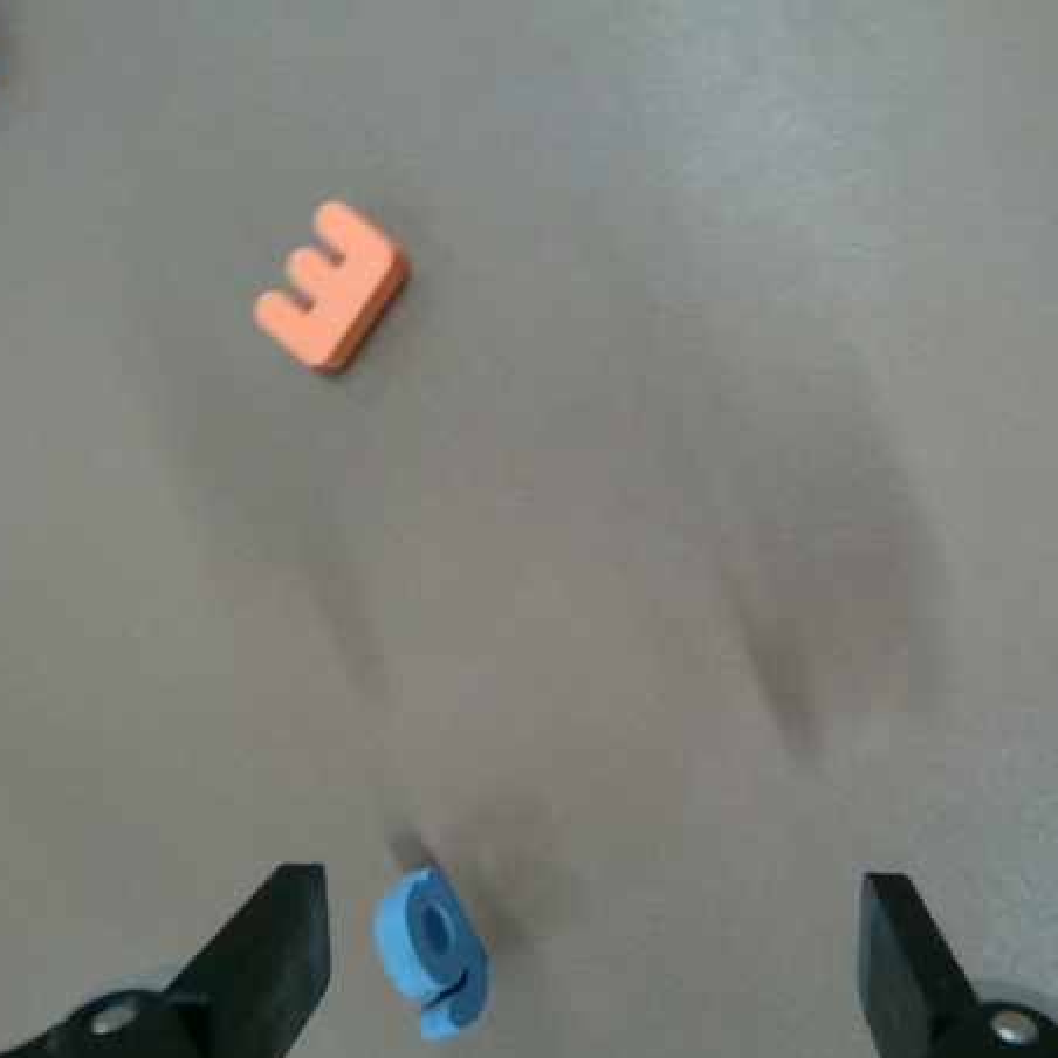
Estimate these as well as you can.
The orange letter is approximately 22 mm in width.
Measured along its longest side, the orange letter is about 33 mm.
